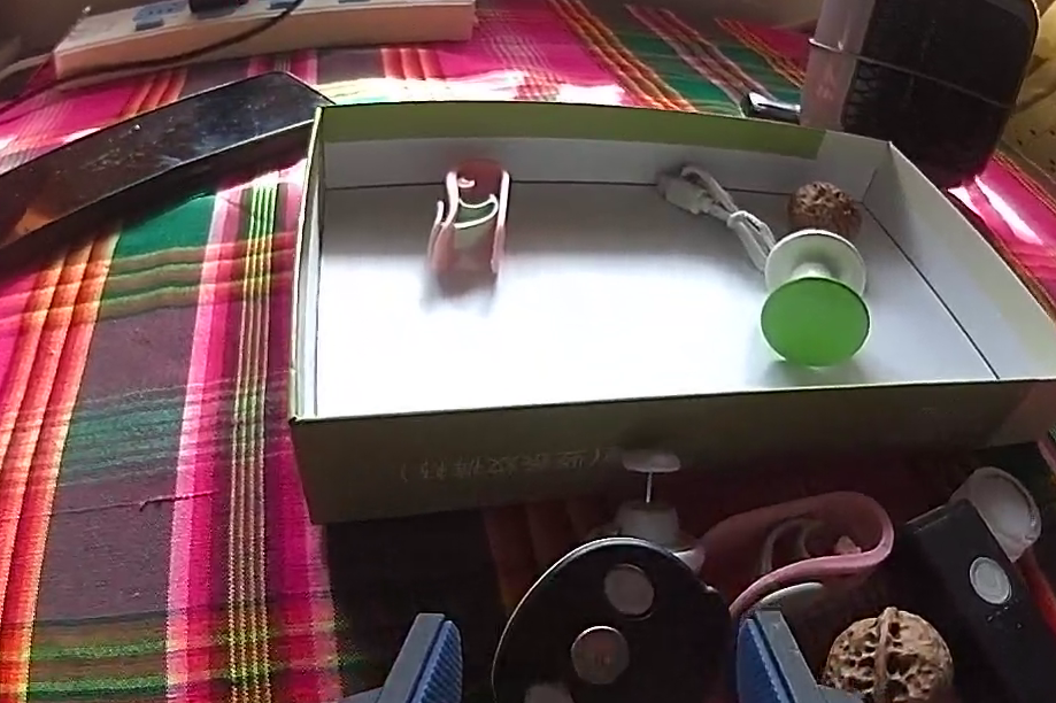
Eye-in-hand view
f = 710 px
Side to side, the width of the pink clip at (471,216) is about 2.2 cm.
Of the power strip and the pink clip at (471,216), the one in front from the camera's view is the pink clip.
